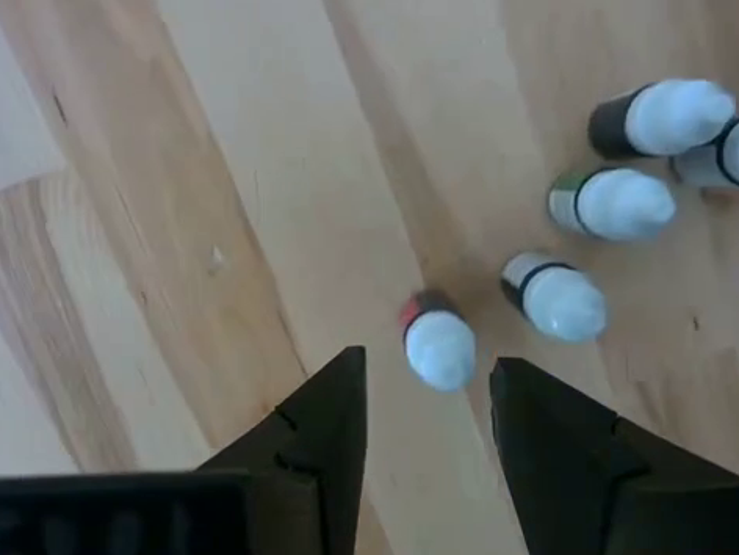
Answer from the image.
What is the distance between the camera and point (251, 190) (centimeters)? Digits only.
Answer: 15.4
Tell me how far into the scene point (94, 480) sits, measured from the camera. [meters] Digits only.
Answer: 0.036
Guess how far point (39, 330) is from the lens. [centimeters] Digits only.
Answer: 16.2
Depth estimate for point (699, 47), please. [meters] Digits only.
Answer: 0.146
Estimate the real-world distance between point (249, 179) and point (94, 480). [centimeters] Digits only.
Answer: 12.6
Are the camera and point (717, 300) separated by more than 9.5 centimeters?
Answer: Yes
